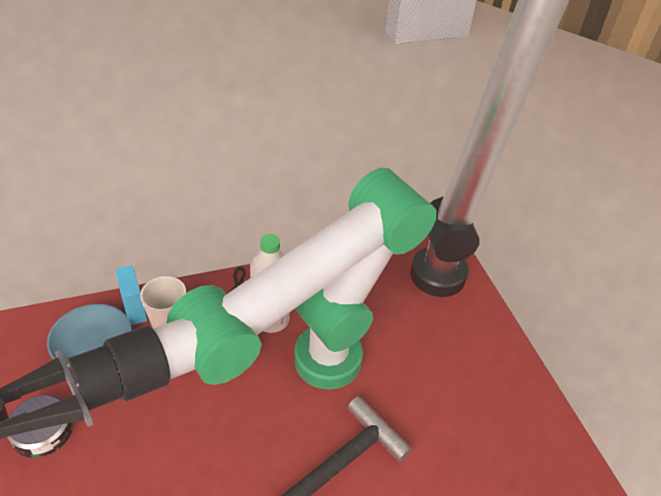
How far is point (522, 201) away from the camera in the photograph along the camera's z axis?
274.7 centimetres

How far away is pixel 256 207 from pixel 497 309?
1609 millimetres

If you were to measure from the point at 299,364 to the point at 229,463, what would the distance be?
0.179 m

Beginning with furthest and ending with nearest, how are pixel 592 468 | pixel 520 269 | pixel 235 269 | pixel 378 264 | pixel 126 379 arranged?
1. pixel 520 269
2. pixel 235 269
3. pixel 592 468
4. pixel 378 264
5. pixel 126 379

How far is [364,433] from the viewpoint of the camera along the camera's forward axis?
0.943 meters

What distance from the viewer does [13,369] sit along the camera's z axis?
39.82 inches

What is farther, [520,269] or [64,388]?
[520,269]

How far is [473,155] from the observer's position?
97.2 cm

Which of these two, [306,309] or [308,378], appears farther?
[308,378]

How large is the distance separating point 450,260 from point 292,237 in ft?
4.780

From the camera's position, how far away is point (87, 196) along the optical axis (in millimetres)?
2614

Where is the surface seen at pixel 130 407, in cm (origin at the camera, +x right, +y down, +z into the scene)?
(-30.1, 24.0, 97.8)

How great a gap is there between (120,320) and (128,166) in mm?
1823

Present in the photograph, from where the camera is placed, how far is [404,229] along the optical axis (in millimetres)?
848

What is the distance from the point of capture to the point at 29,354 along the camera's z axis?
1.033m

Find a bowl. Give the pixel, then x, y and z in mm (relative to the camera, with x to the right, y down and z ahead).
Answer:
[86, 329], at (-401, 134, 1068)

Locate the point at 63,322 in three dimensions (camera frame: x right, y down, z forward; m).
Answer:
(-0.434, 0.121, 1.055)

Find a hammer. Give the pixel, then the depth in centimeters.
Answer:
(354, 449), 92.5 centimeters

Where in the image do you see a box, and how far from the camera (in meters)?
[130, 294], 1.034 meters

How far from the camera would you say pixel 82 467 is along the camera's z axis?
2.983 feet
